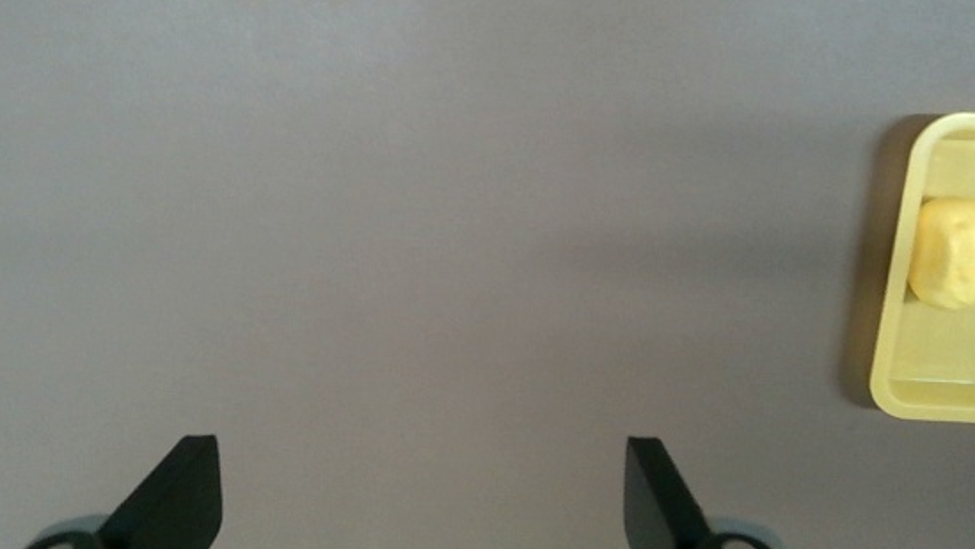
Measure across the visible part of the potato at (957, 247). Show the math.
Real size ≈ 8.8 cm
Opposite edges: (947, 310), (965, 199)
Size in the image = sqrt((965 - 947)^2 + (310 - 199)^2) = 112 px
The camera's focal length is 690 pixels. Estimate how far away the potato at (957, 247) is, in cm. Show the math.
Distance = focal length * real size / size in the image = 690 * 8.8 / 112 = 54.2 cm
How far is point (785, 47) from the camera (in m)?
0.548
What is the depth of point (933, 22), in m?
0.537
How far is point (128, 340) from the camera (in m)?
0.630
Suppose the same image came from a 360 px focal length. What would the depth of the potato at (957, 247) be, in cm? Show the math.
Distance = focal length * real size / size in the image = 360 * 8.8 / 112 = 28.3 cm
